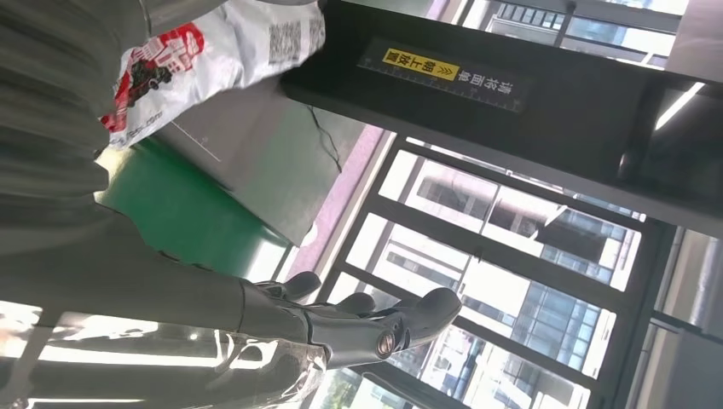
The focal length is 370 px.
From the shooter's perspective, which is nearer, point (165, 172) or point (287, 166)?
point (165, 172)

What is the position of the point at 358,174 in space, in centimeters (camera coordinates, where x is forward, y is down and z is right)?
(310.4, -29.7, -1.4)

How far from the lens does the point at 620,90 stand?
34.9 cm

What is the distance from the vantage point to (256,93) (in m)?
0.42

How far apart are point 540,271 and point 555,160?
2658mm

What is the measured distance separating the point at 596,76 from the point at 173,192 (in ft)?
1.59

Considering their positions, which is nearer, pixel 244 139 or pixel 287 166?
pixel 244 139

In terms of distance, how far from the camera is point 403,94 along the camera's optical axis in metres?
0.40

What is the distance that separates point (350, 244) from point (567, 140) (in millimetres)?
2823

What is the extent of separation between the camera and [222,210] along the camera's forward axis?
1.767ft

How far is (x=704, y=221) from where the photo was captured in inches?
12.53

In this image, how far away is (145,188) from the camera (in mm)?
412

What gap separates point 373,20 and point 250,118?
18.7 centimetres

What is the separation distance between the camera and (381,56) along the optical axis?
41.9 cm

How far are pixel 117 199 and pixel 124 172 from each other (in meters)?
0.03

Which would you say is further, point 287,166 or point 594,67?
point 287,166

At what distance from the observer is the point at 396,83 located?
40.7 centimetres

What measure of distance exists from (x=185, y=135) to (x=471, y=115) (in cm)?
28.7

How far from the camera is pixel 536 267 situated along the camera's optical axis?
2.71 metres

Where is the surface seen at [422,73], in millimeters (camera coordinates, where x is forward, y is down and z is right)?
(402, -149, 68)

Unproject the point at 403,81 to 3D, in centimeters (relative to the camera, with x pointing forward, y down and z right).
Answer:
(40.6, -14.2, 4.8)
